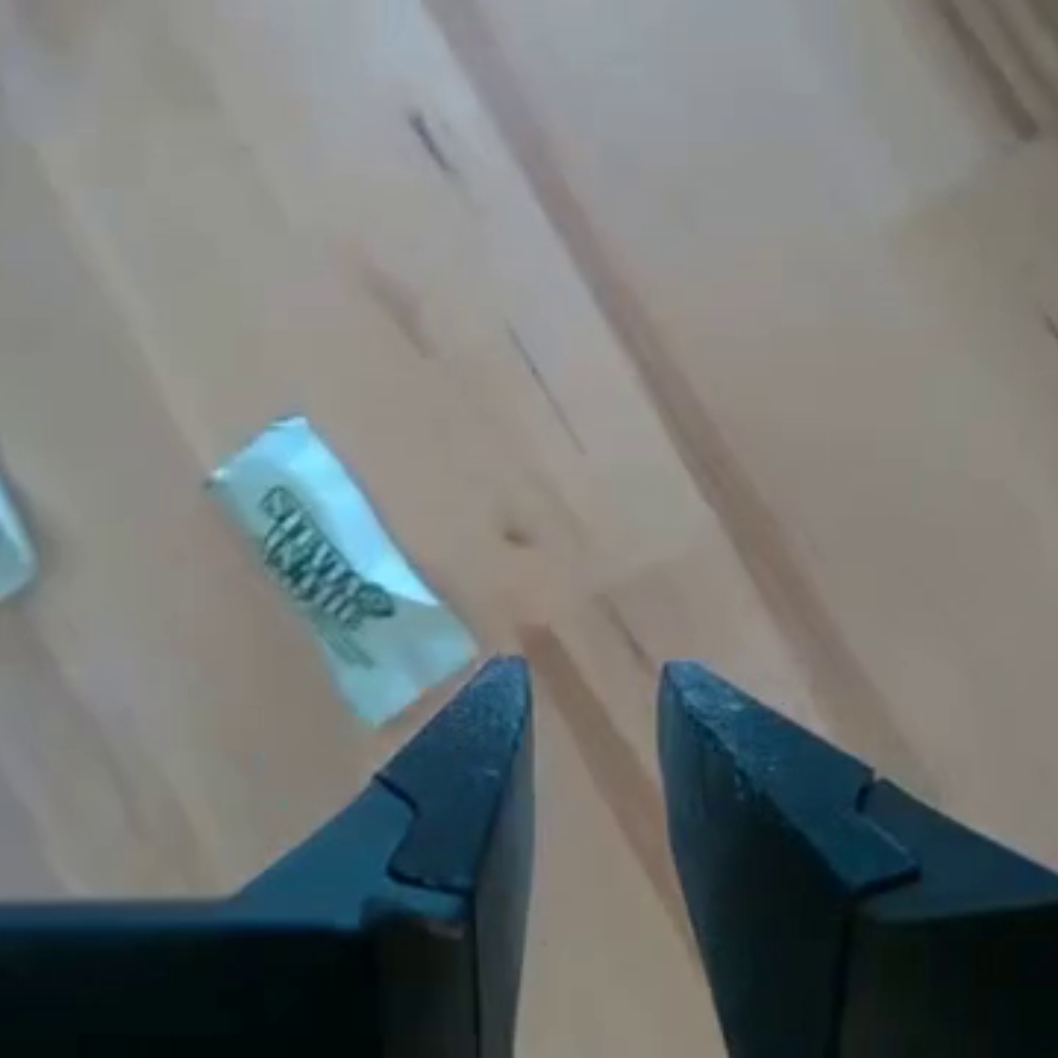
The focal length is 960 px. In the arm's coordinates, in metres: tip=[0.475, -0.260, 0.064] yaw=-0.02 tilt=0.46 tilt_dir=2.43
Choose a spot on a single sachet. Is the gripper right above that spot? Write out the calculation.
Single sachet: pixel (330, 601)
Going straight down, the gripper lands at: (704, 613)
Gap right in the picture ≈ -0.072 m
Gap up in the picture ≈ 0.000 m
Picture right, in the arm's axes = (cos(yaw), sin(yaw)) = (cos(-0.02), sin(-0.02)) = (1.000, -0.020)
Picture up, in the arm's axes = (-sin(yaw), cos(yaw)) = (0.020, 1.000)
Move = gap right × picture right + gap up × picture up = -0.072 × (1.000, -0.020) + 0.000 × (0.020, 1.000) = (-0.072, 0.001) m
Target = tip + move = (0.475, -0.260) + (-0.072, 0.001) = (0.403, -0.259) m
Length of the move = √((-0.072)² + 0.001²) = 0.072 m
Lined up (within 0.02 m)? 0.072 ≥ 0.02, so no
